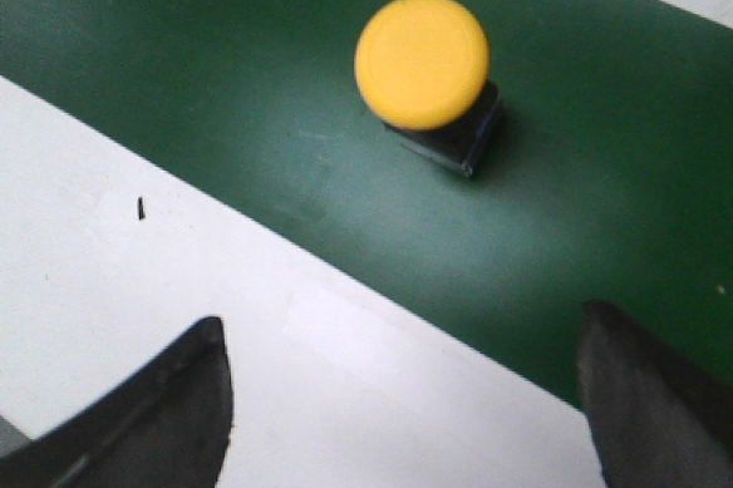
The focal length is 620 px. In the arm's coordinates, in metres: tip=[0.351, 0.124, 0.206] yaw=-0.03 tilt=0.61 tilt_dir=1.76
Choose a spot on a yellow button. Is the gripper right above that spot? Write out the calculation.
Yellow button: pixel (422, 49)
Spot straight below the gripper: (462, 347)
Gap right in the image ≈ 0.001 m
Gap up in the image ≈ 0.074 m
Image right, in the arm's axes = (cos(yaw), sin(yaw)) = (cos(-0.03), sin(-0.03)) = (1.000, -0.030)
Image up, in the arm's axes = (-sin(yaw), cos(yaw)) = (0.030, 1.000)
Move = gap right × image right + gap up × image up = 0.001 × (1.000, -0.030) + 0.074 × (0.030, 1.000) = (0.003, 0.074) m
New position = tip + move = (0.351, 0.124) + (0.003, 0.074) = (0.354, 0.198) m
Length of the move = √(0.003² + 0.074²) = 0.074 m
Lined up (within 0.02 m)? 0.074 ≥ 0.02, so no
